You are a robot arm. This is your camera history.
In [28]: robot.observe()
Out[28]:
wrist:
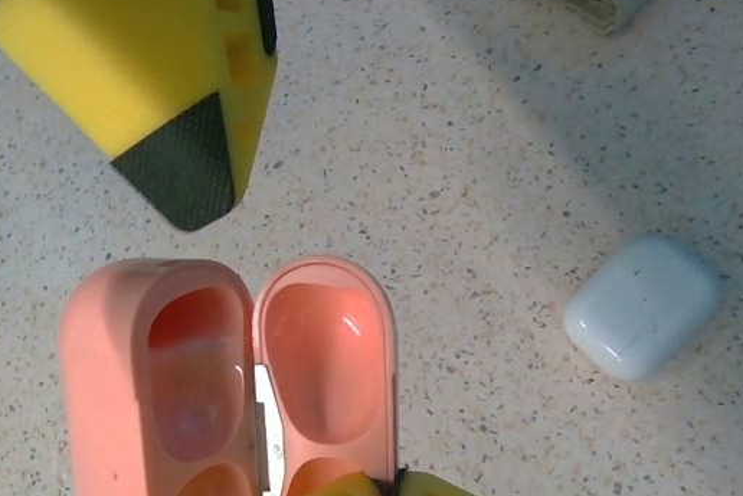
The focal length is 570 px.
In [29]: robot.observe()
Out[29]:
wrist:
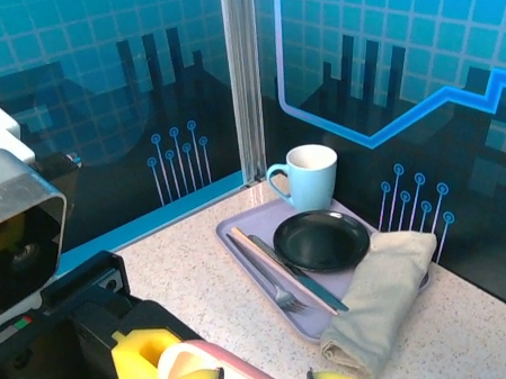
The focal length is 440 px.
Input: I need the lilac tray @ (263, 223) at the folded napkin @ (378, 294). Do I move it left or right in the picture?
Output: right
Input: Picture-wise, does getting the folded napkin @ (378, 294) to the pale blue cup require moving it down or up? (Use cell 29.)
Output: up
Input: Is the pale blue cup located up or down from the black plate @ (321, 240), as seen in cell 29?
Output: up
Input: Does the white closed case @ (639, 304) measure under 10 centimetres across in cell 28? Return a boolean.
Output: true
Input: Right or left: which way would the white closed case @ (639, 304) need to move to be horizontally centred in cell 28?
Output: left
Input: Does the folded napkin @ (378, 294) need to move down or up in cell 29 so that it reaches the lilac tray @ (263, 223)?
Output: up
